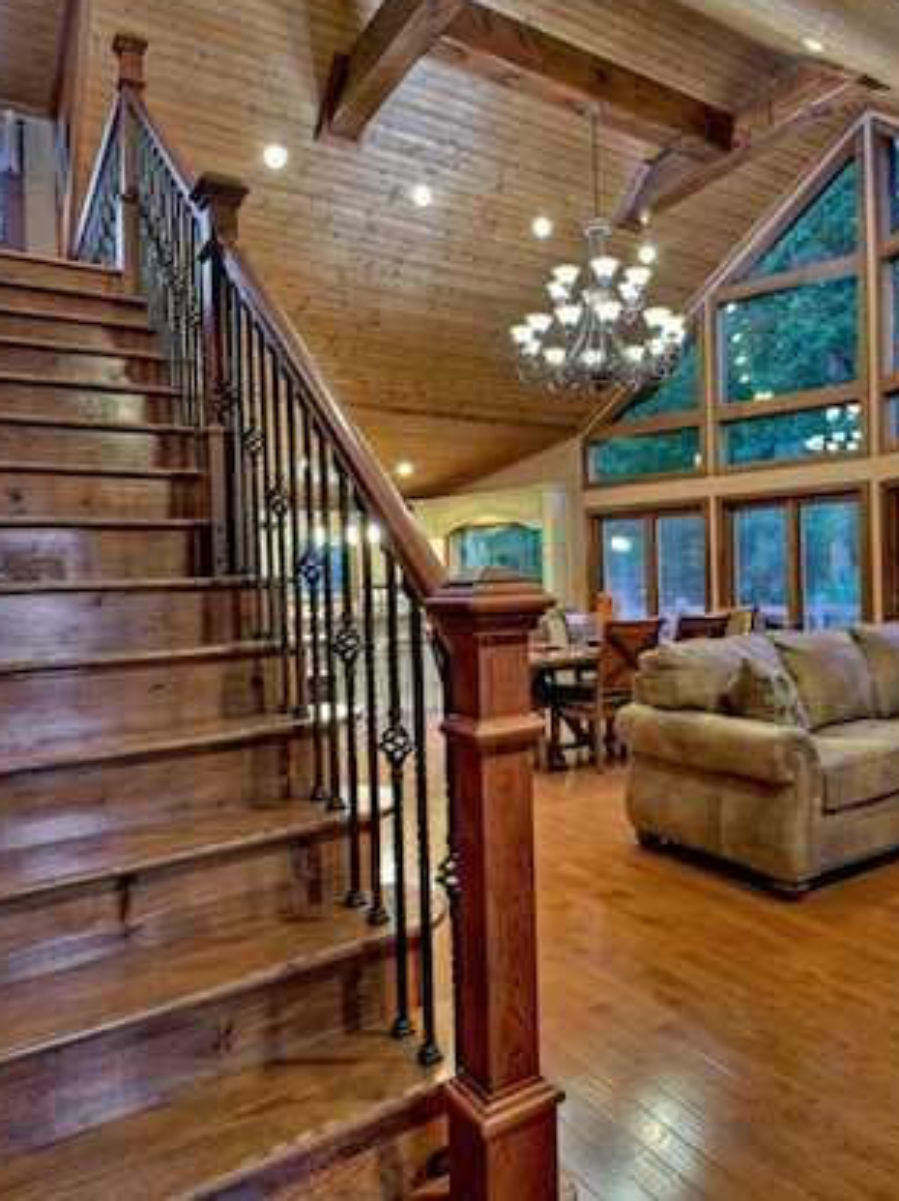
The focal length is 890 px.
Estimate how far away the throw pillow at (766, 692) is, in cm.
349.0
